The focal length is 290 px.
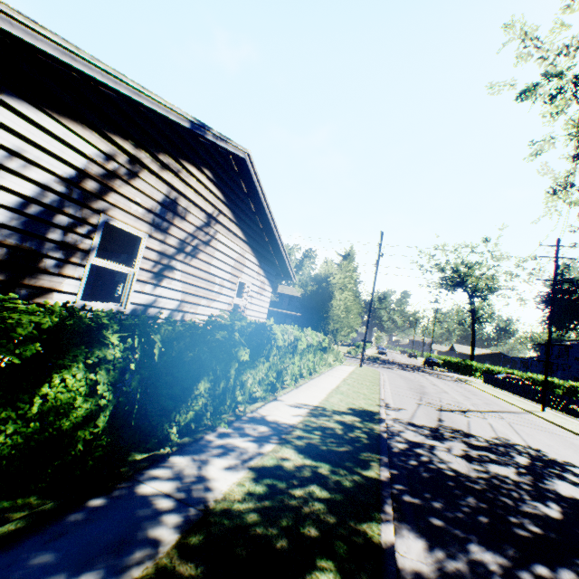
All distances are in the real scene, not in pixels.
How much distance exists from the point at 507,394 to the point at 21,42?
34.3m

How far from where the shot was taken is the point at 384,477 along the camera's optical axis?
5082 mm

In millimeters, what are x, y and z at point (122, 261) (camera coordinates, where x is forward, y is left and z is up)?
(15008, 8653, 1430)

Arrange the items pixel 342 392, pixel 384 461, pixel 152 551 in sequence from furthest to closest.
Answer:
pixel 342 392, pixel 384 461, pixel 152 551

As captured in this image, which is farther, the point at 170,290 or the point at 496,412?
the point at 496,412

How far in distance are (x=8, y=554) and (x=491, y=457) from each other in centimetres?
964

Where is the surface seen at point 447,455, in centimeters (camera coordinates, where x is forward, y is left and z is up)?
(720, -392, -413)

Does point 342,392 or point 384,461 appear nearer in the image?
point 384,461

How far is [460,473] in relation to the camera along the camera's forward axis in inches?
245

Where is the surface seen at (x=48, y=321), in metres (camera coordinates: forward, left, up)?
(2.76, 2.30, -0.31)

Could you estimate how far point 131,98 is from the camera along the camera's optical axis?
4.52 metres

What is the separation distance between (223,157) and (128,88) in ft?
11.6

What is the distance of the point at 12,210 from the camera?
12.2 feet

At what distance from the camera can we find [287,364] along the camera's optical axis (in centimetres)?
1016

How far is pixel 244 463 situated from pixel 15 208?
4.84 m

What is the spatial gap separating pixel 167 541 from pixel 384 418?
7702 mm

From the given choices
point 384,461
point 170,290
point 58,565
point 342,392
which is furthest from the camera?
point 342,392

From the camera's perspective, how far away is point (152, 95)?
473cm

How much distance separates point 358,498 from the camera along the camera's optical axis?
167 inches

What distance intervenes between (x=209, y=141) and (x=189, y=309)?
4.17 m

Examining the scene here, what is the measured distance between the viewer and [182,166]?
643 cm

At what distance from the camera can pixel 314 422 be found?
24.1ft

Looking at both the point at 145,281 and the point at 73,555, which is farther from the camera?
the point at 145,281
